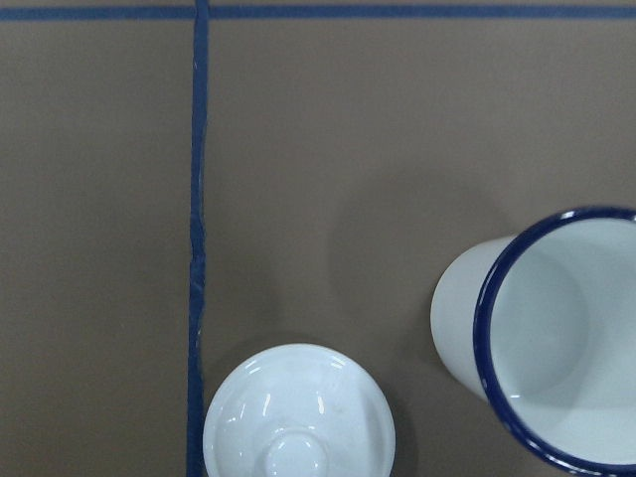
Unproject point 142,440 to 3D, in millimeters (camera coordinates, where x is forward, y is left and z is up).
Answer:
(271, 122, -113)

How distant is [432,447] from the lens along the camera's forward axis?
10.74 inches

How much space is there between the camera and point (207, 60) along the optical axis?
29.2cm

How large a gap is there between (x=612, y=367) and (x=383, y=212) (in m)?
0.150

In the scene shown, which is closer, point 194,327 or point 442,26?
point 194,327

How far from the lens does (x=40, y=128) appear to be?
28.7 cm

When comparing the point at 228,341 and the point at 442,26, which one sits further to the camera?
the point at 442,26

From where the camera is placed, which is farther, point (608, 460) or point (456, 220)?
point (456, 220)

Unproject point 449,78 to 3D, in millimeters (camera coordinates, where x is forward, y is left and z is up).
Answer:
(294, -55, 98)

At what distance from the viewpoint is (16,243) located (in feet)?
0.920

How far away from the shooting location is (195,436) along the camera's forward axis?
10.69 inches

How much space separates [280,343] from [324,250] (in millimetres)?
58

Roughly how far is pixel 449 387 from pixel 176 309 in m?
0.162

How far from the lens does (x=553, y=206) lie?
28.8cm

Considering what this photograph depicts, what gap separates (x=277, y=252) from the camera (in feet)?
0.926

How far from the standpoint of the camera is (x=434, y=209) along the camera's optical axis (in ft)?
0.939

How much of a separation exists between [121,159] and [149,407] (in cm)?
14.5

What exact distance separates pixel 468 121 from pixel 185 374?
0.221 meters

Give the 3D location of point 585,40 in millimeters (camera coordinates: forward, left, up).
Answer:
(299, -140, 123)

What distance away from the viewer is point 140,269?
0.918ft

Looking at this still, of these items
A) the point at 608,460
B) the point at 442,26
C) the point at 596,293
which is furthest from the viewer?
the point at 442,26

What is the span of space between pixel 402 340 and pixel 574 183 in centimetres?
13.9

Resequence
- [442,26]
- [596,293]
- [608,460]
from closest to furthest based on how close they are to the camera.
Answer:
[608,460] → [596,293] → [442,26]
